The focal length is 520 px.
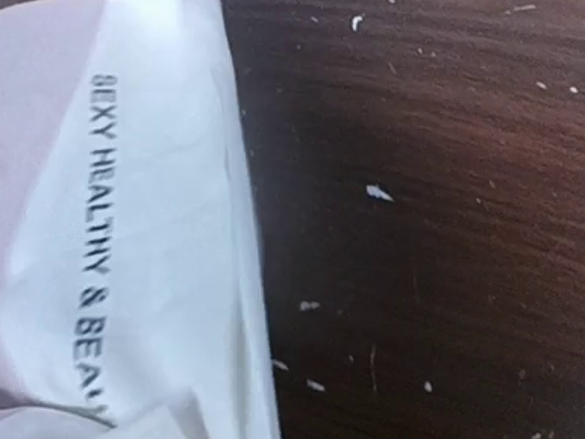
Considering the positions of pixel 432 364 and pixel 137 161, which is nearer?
pixel 432 364

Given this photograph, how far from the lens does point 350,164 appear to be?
172 mm

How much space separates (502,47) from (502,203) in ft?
0.198

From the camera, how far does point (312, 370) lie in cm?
15.7

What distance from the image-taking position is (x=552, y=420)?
139 millimetres

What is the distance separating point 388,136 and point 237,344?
85mm

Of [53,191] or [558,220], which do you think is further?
[53,191]

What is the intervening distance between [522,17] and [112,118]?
0.159 meters

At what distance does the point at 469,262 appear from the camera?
0.157m

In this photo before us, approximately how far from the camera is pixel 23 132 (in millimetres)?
194

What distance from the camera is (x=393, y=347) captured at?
0.506ft

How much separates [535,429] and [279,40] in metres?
0.163

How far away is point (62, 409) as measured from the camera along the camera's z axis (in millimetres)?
156

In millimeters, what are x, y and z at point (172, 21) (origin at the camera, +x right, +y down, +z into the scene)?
(-46, -78, 188)

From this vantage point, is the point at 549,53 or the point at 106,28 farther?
the point at 106,28

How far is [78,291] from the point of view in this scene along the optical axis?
0.168m

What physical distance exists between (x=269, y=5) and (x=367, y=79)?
53mm

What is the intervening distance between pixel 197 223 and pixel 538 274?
113mm

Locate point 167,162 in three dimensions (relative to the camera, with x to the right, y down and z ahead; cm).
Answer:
(-4.4, -2.0, 17.6)

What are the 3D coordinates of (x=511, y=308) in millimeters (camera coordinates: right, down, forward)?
(69, 27, 151)

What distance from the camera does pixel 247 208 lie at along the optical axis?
0.169m
